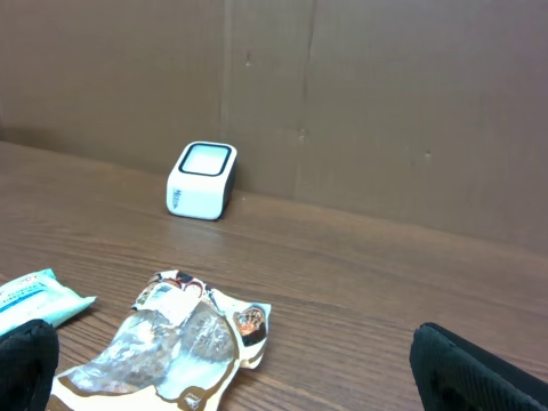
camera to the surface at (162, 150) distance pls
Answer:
72.1 centimetres.
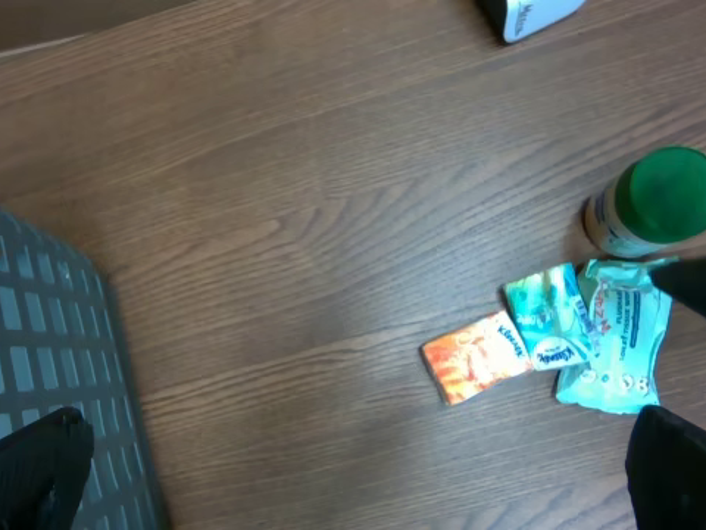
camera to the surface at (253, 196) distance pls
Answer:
44.8 centimetres.
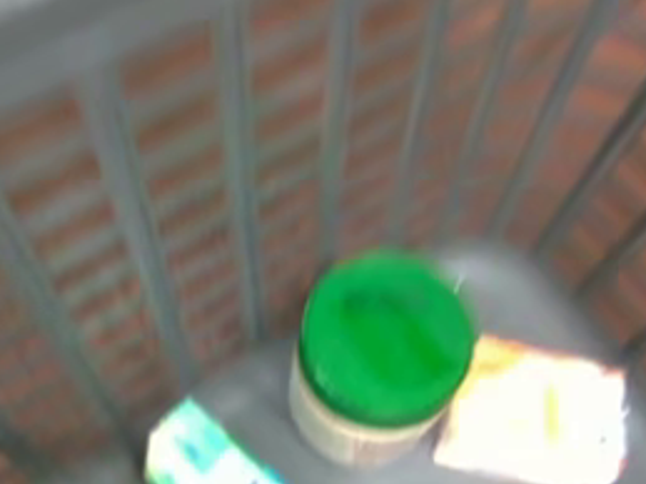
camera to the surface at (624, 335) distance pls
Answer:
37.6 centimetres.
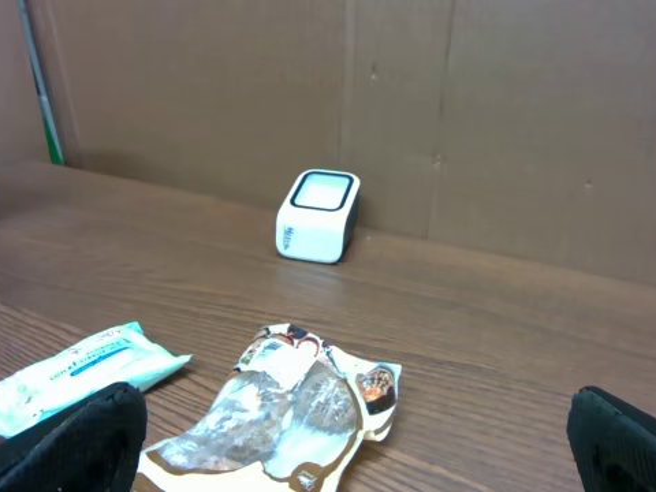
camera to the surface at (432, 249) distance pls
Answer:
61.3 centimetres.
